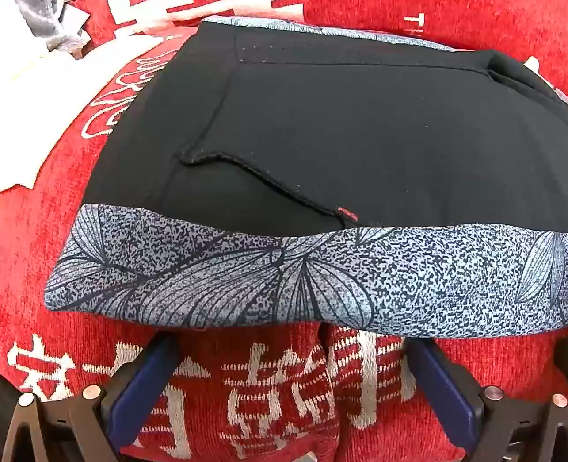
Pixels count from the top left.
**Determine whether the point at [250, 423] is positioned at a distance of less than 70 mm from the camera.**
No

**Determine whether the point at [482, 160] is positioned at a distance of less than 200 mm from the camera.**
Yes

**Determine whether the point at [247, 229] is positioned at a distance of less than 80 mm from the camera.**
No

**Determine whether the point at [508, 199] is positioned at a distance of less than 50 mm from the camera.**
No

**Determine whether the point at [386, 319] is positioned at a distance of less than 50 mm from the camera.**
No

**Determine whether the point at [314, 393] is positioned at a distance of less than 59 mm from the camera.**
No

